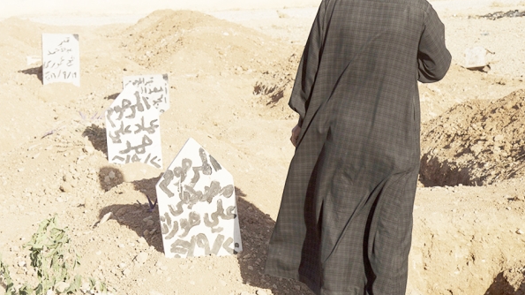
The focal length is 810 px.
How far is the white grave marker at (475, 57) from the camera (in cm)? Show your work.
Opposite edges: (464, 61), (488, 61)
True size across the line of sight ≈ 29.6 cm
Size in pixels = 488 - 464 = 24 px
Depth = focal length × true size / size in pixels = 810 × 29.6 / 24 = 999.0 cm
